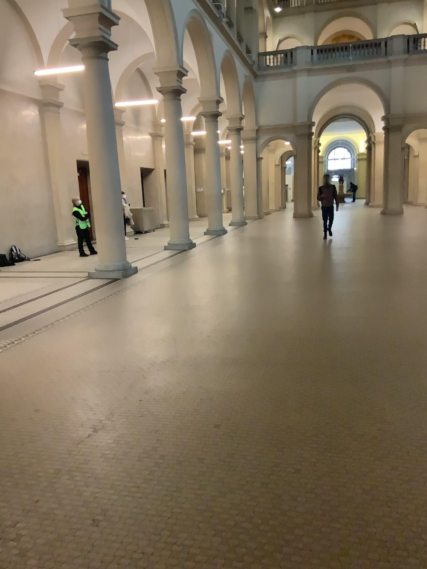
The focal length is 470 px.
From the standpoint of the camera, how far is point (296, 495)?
2.36 metres

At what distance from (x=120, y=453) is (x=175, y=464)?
371mm

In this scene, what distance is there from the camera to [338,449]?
9.05ft

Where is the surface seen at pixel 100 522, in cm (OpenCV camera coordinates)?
(-53, 116, 223)

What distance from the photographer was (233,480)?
8.24ft

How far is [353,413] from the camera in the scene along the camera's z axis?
3172 mm

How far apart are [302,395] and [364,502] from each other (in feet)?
3.98

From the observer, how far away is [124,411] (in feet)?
11.1

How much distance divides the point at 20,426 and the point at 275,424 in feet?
5.67

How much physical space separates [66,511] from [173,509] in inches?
20.9

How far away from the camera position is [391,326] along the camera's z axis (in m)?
4.90

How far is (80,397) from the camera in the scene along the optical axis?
11.9 feet

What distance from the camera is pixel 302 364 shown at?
13.4 feet

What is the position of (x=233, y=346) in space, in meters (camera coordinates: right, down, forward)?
(0.20, 0.67, 4.60)

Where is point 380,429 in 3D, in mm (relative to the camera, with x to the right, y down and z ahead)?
(1053, 946, 2959)

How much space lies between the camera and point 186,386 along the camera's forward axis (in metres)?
3.75
